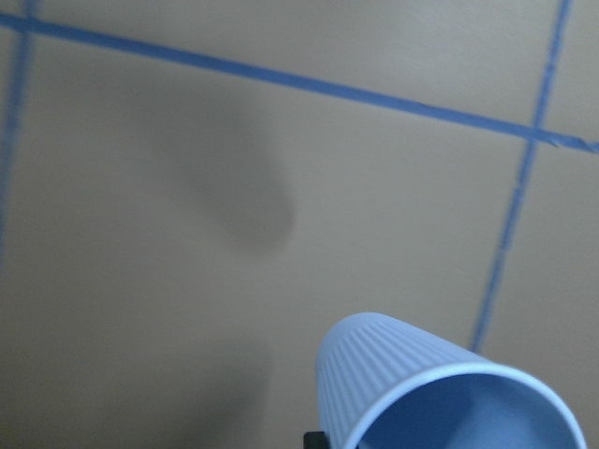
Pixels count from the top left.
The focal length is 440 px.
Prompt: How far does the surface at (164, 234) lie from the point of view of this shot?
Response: Roughly 342mm.

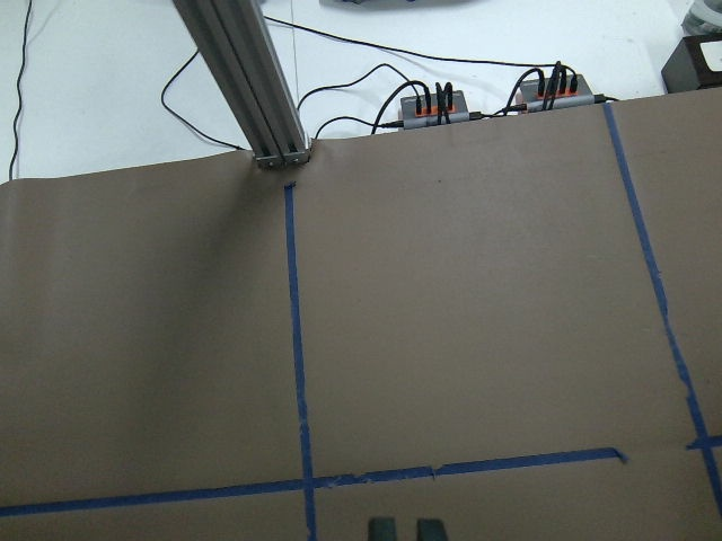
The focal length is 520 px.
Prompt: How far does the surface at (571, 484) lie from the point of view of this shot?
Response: Roughly 510mm.

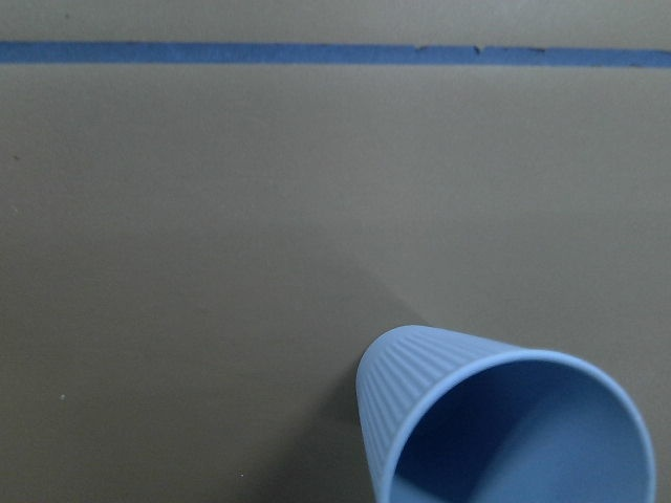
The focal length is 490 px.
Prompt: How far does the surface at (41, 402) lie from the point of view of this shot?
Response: Roughly 221mm.

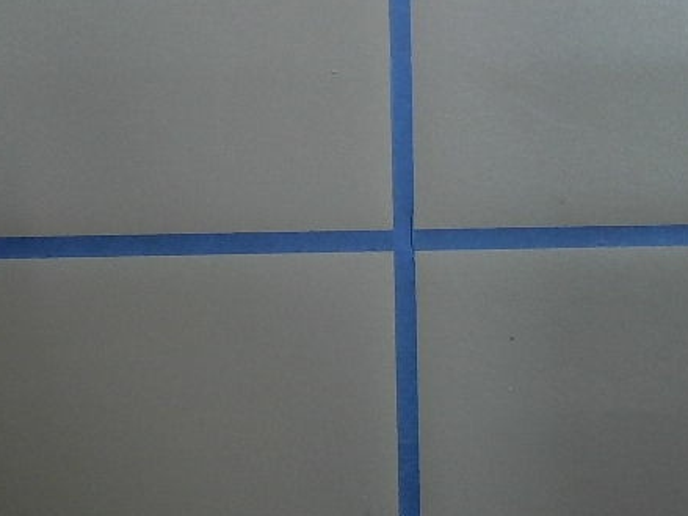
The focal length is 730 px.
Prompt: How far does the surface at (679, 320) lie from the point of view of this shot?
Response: Roughly 351mm.

